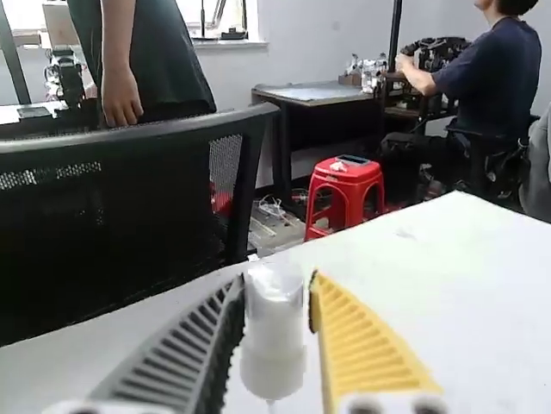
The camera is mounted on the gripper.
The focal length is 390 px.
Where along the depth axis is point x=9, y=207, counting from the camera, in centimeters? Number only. 42.1
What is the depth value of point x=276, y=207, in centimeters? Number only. 227.1
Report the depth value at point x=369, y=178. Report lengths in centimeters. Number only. 170.3
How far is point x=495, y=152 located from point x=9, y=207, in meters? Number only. 1.668
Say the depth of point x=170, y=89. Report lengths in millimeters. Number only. 791
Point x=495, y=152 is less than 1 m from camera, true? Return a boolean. false
